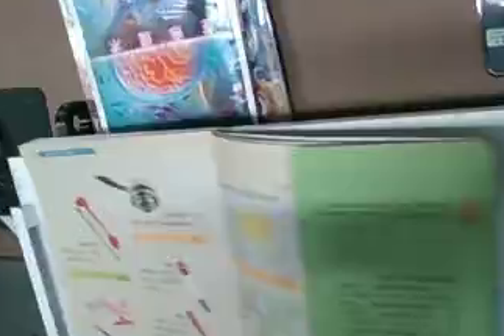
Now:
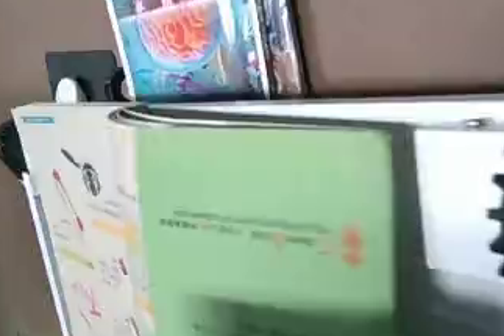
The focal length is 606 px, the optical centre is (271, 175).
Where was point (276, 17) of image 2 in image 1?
[263, 55]
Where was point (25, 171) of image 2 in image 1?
[16, 206]
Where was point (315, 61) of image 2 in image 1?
[297, 89]
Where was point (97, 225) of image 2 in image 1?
[146, 239]
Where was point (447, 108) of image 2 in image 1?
out of view
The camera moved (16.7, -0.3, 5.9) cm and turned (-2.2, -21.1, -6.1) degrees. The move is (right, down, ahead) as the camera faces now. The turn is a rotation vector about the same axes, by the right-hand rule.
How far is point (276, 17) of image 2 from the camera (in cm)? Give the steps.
In image 1: (263, 55)
Lens distortion: small
With the camera's turn undone = (263, 55) rotated by (2.2, 21.1, 6.1) degrees = (512, 33)
Disparity in x = 512 - 276 = 236 px
Pixels from centre = 512 - 271 = 241 px
Depth = (focal length * move right - pixels from centre * move ahead) / disparity = (606 * 16.7 - 241 * 5.9) / 236 = (10120.2 - 1421.9) / 236 = 8698.3 / 236 = 36.9 cm
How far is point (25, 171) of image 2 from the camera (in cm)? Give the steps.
In image 1: (16, 206)
Lens distortion: small
With the camera's turn undone = (16, 206) rotated by (2.2, 21.1, 6.1) degrees = (252, 167)
Disparity in x = 252 - 25 = 227 px
Pixels from centre = 252 - 271 = -19 px
Depth = (focal length * move right - pixels from centre * move ahead) / disparity = (606 * 16.7 - (-19) * 5.9) / 227 = (10120.2 - (-112.1)) / 227 = 10232.3 / 227 = 45.1 cm
